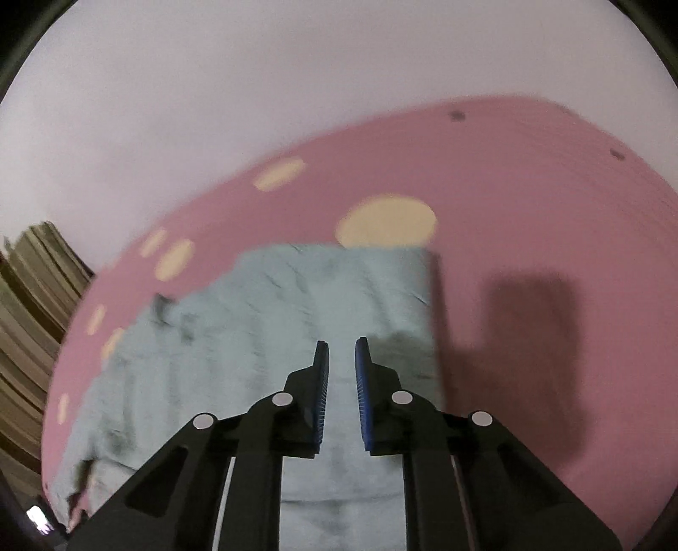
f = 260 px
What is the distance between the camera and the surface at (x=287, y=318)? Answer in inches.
about 8.6 in
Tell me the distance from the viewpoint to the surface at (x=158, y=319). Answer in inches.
about 11.3 in
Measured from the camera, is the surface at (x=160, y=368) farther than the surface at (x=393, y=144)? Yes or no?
no
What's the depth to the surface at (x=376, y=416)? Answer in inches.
about 2.8 in
